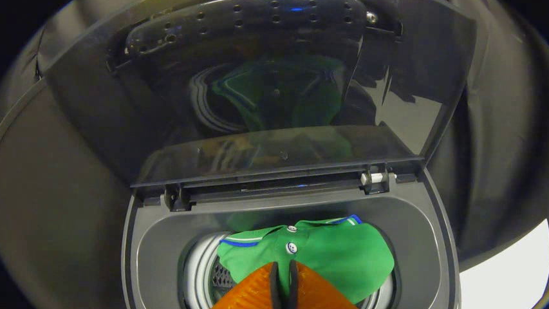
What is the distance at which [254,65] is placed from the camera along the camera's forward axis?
0.131 meters

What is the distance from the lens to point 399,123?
16.8 centimetres

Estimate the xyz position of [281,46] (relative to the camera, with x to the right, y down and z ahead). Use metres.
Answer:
(0.003, -0.083, 0.120)

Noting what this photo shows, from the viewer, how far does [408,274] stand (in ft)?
0.540

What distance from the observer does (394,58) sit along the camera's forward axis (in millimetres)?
121

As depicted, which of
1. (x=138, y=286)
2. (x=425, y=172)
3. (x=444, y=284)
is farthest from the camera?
(x=425, y=172)

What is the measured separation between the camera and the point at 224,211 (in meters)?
0.203

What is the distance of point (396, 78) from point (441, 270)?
0.210 meters

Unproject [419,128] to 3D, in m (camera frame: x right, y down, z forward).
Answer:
(0.143, -0.035, 0.170)

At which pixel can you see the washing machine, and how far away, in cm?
(263,209), 20.1 cm

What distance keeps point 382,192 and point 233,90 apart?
0.608 ft

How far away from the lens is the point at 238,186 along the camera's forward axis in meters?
0.220

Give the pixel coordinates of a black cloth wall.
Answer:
[53,212]

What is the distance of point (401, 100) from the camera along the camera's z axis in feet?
0.491

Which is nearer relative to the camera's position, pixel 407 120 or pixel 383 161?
pixel 407 120

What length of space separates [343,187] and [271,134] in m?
0.099

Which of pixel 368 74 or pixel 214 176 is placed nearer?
pixel 368 74

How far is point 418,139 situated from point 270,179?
0.166 metres

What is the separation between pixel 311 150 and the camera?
0.639 ft
